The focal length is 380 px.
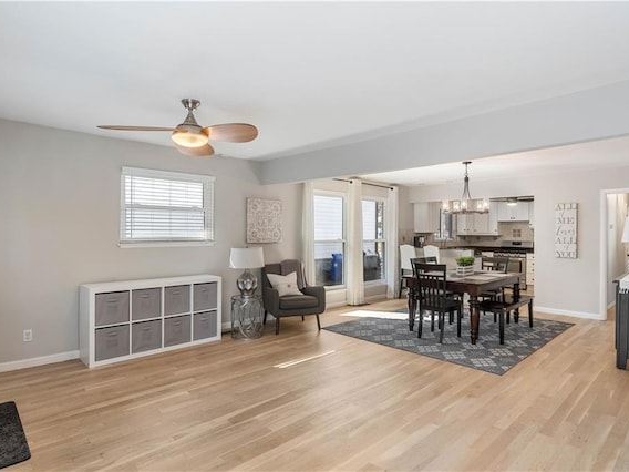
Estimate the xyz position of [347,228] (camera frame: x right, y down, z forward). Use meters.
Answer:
(0.61, -0.14, 7.24)

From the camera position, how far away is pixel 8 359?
3747mm

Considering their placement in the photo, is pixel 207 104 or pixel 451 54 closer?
pixel 451 54

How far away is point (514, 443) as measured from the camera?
2.54 meters

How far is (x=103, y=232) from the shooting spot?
4327 mm

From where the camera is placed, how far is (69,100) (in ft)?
10.4

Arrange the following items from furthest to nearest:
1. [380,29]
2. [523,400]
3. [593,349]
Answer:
1. [593,349]
2. [523,400]
3. [380,29]

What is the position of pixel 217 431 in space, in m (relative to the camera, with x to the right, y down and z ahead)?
(-0.68, 1.36, 2.65)

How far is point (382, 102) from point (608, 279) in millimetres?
5819

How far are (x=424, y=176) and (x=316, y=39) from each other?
5.35 metres

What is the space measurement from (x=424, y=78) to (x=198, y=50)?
1.53 metres

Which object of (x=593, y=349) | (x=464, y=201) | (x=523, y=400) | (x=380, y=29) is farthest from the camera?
(x=464, y=201)

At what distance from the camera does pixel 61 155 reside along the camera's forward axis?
159 inches

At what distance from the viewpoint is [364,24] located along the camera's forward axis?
6.66 ft

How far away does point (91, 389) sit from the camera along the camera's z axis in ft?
11.0

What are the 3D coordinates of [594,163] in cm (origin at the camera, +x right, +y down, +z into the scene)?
(409, -106, 570)

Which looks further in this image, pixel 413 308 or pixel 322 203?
pixel 322 203

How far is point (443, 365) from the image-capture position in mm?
4041

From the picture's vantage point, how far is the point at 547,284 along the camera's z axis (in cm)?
666

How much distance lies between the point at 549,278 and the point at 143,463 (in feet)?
22.0

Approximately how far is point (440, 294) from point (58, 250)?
14.5ft

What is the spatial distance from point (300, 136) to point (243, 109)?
108 centimetres

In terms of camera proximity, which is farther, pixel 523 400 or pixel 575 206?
pixel 575 206
